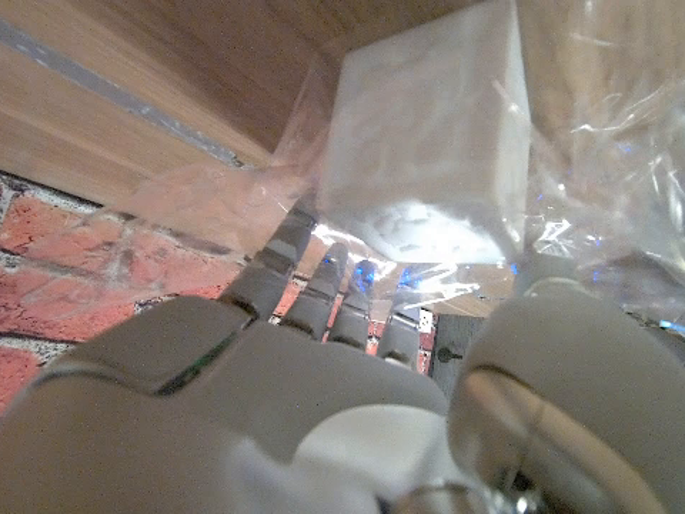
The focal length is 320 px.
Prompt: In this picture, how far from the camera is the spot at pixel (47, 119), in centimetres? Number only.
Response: 20.9

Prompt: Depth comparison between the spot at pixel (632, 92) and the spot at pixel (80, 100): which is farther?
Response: spot at pixel (80, 100)

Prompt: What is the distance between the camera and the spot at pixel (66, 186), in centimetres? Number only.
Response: 33.9

